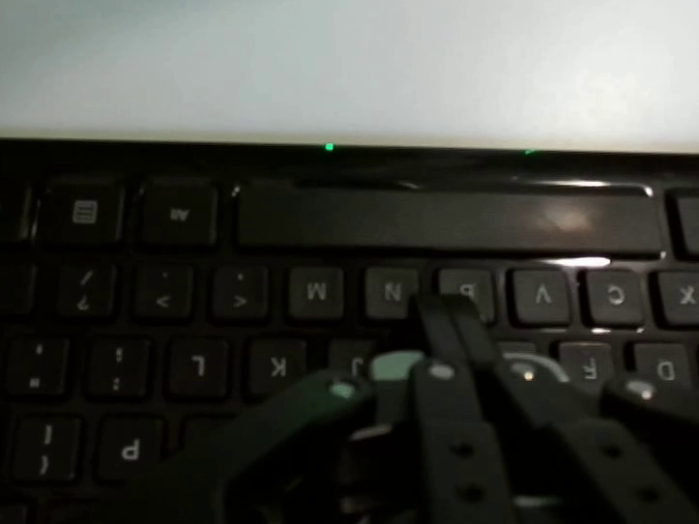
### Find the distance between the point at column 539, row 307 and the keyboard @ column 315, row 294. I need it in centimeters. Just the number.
5.6

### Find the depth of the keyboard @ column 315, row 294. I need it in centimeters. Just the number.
17.7

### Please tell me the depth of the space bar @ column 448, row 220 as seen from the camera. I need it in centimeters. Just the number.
18.7

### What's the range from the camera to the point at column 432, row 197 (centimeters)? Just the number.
18.9

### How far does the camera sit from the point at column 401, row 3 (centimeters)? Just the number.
22.5

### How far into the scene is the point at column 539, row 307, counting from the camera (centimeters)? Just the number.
18.0

